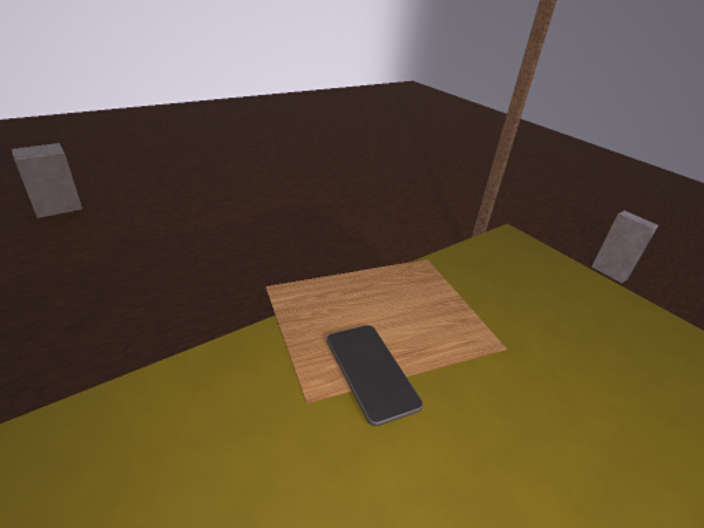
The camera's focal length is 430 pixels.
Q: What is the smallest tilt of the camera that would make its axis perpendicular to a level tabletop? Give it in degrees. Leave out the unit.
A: 55
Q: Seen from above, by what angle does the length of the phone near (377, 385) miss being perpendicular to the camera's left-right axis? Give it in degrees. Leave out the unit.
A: 27
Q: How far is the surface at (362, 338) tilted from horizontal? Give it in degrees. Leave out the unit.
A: 0
